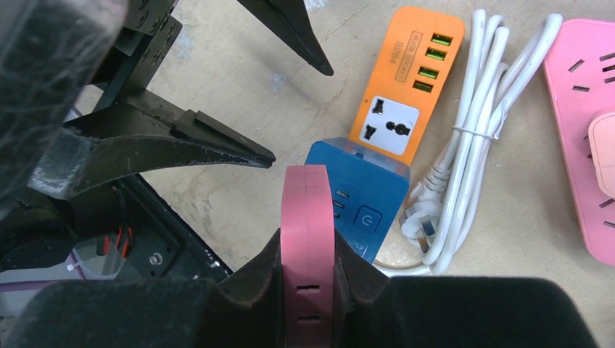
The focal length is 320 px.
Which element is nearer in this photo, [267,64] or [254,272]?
[254,272]

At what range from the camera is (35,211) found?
245 millimetres

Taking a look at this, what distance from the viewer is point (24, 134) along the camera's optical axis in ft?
0.210

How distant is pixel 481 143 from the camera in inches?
7.98

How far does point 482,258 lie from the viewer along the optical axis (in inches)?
9.57

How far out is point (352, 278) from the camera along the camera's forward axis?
0.081m

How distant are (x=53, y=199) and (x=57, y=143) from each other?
0.262m

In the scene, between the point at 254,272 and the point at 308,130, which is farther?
the point at 308,130

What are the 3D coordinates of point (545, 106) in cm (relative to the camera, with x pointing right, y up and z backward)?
(16.1, 5.0, -21.6)

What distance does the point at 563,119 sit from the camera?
7.47 inches

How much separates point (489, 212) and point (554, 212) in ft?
0.136

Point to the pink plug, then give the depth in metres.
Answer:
(307,204), 0.102 metres

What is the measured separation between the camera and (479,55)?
0.192 meters

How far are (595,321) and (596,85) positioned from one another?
168 mm

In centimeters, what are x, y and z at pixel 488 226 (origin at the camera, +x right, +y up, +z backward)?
(13.3, -3.7, -23.8)

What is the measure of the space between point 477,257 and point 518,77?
13.4 cm

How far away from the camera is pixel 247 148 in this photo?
178mm

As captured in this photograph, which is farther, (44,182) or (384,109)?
(384,109)
